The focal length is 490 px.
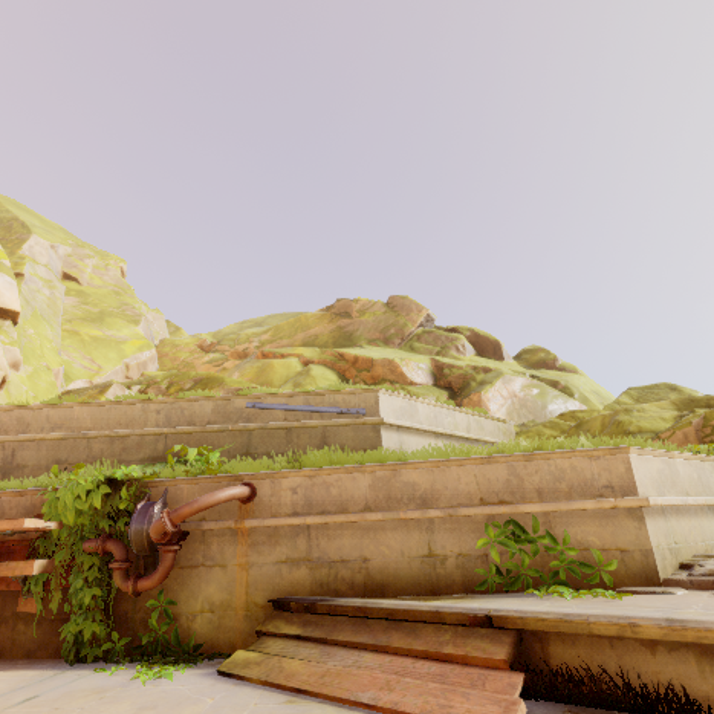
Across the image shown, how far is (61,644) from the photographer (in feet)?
18.3

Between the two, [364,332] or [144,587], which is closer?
[144,587]

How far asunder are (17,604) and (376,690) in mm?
4838

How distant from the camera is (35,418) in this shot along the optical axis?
800 centimetres

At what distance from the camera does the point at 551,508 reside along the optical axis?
5222mm

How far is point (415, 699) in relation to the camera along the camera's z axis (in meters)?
3.43

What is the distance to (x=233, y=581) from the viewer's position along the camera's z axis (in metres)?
5.54

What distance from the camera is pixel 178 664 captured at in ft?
16.1

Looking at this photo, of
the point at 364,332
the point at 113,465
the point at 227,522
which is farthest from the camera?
the point at 364,332

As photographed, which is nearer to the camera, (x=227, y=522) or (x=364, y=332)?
(x=227, y=522)

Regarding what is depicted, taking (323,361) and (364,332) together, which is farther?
(364,332)

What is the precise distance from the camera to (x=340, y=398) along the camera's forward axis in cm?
826

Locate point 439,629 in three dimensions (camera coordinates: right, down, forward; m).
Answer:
(0.68, 2.27, 4.13)

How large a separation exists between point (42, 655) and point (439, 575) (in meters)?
4.70

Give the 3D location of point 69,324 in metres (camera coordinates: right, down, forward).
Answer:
(-10.75, -1.18, 17.80)

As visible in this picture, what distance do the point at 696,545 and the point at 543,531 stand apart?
1875 mm

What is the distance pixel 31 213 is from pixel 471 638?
84.1 feet

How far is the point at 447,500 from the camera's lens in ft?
18.0

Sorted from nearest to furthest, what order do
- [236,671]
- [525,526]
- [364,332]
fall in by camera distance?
1. [236,671]
2. [525,526]
3. [364,332]

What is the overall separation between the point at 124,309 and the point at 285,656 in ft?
62.6

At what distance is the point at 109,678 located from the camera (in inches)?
182

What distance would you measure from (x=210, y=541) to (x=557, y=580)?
3.82m

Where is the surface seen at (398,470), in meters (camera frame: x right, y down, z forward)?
(0.47, 1.31, 5.68)
